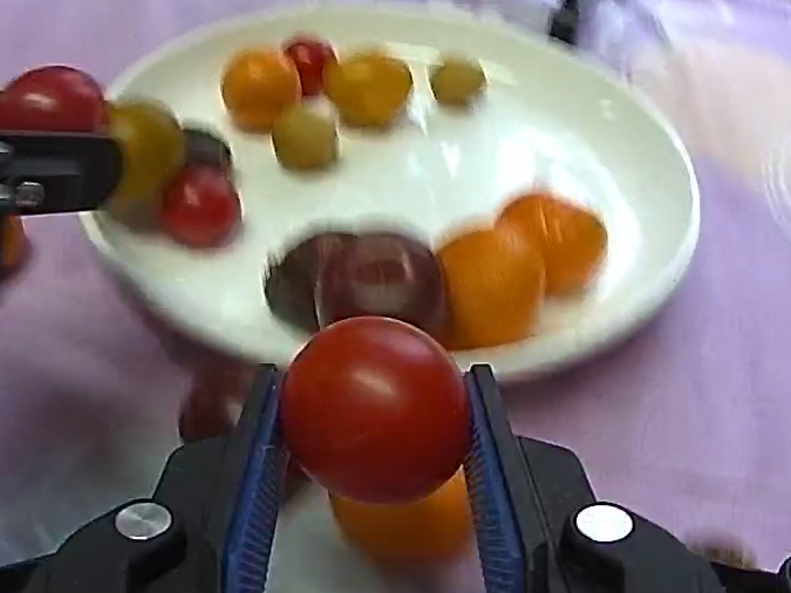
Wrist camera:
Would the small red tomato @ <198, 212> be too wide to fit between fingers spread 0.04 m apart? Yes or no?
no

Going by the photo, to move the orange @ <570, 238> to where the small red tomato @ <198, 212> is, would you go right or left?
left

